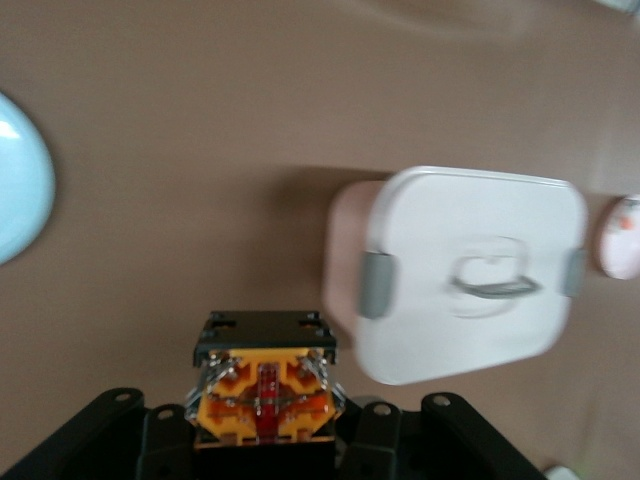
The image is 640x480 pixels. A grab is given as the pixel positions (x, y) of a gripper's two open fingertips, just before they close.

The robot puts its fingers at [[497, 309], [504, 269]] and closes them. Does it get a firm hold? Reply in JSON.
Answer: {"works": true}

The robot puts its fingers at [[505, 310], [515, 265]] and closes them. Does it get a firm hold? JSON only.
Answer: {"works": true}

